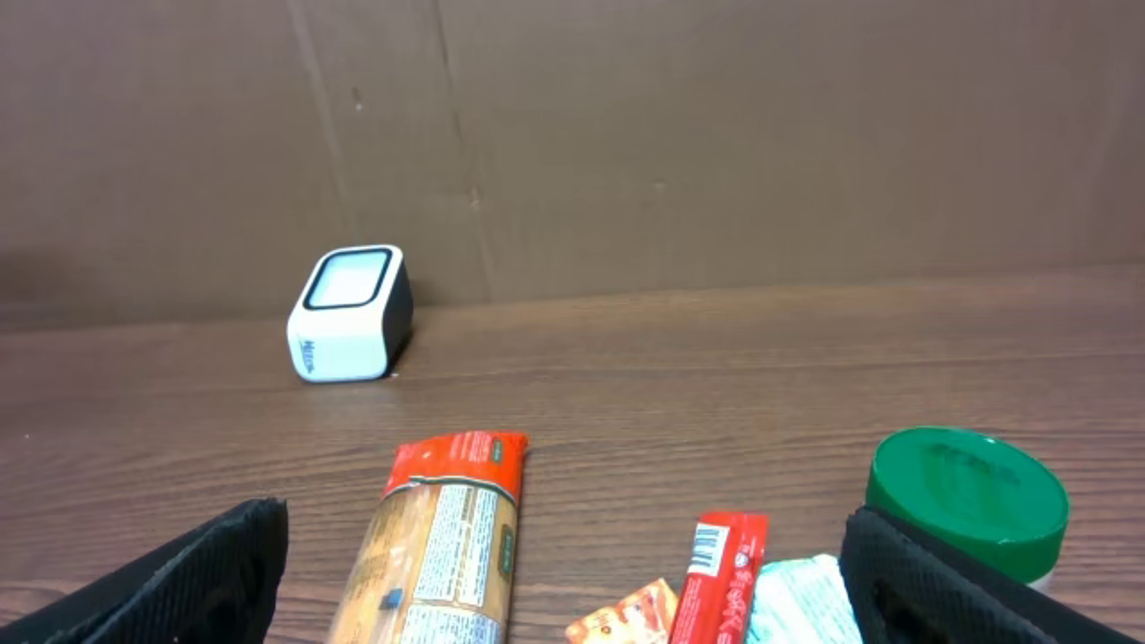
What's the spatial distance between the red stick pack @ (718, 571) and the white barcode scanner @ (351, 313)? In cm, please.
Approximately 38.0 centimeters
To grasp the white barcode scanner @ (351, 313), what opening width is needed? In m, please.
Approximately 0.114 meters
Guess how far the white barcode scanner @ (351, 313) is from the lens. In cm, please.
Approximately 51.1 centimeters
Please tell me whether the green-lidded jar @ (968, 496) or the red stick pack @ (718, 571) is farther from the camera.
The red stick pack
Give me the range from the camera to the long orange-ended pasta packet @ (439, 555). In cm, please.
Approximately 28.6 centimeters
